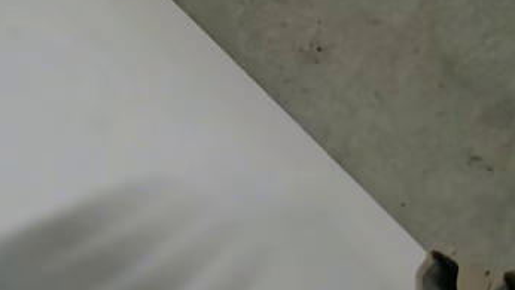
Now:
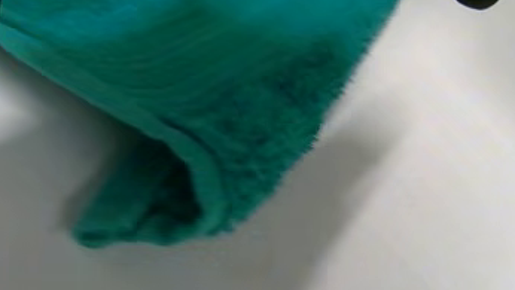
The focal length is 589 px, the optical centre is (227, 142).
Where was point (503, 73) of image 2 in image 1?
out of view
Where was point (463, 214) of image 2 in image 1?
out of view
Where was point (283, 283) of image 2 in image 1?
out of view
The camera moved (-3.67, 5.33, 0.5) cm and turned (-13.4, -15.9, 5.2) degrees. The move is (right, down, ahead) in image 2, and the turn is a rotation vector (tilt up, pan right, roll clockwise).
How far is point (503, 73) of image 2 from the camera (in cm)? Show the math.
Same point in image 1: out of view, so can't triangulate
Depth by eye ≈ 30.2 cm
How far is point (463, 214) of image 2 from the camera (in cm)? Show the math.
Same point in image 1: out of view, so can't triangulate
Depth by eye ≈ 21.0 cm
